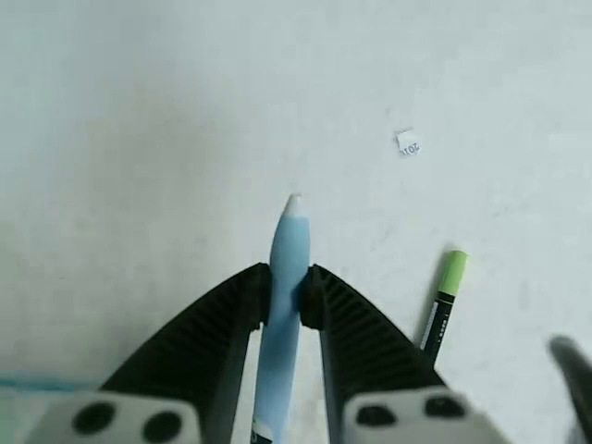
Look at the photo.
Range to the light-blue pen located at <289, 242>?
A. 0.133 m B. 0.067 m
A. 0.133 m
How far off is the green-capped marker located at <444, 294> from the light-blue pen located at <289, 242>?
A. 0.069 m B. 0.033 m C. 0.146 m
C. 0.146 m
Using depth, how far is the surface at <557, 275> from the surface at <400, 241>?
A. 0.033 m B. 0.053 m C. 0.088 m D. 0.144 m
C. 0.088 m
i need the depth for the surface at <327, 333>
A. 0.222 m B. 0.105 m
B. 0.105 m
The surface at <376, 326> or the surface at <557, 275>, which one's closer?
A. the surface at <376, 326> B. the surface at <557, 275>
A. the surface at <376, 326>
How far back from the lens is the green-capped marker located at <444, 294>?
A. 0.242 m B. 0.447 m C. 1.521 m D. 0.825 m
A. 0.242 m
